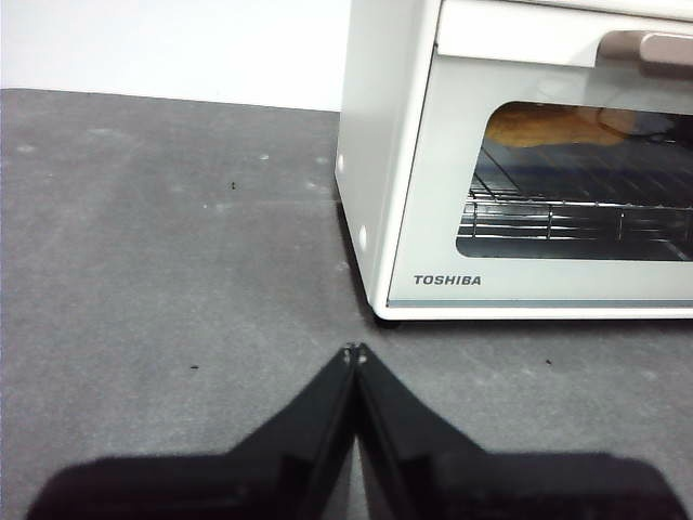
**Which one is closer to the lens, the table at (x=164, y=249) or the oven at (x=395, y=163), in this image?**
oven

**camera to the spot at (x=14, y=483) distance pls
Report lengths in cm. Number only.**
20.9

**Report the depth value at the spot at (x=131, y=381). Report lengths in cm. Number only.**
26.1

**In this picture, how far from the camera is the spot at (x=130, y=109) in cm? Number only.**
62.2

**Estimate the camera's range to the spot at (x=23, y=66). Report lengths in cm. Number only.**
63.5

